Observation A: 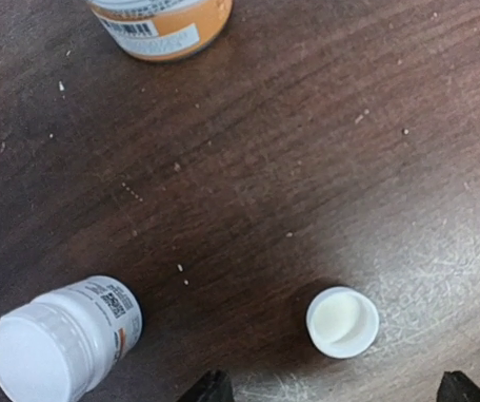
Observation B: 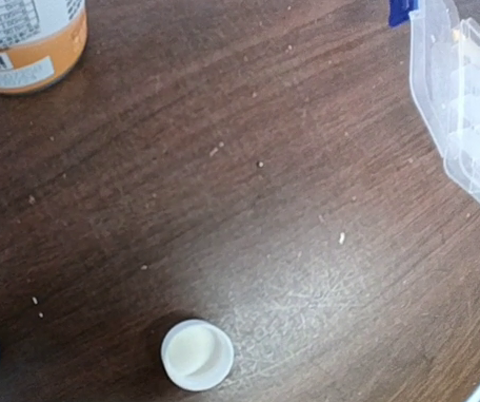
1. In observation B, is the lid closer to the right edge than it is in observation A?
no
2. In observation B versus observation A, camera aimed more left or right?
right
